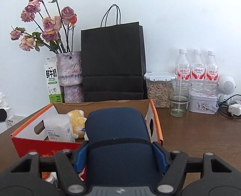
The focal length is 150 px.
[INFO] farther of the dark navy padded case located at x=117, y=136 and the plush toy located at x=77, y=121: the plush toy
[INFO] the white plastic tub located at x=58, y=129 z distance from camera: 12.5 in
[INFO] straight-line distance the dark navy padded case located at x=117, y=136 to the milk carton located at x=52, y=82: 26.5 in
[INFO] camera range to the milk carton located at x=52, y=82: 27.5 in
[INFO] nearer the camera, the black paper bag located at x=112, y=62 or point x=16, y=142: point x=16, y=142
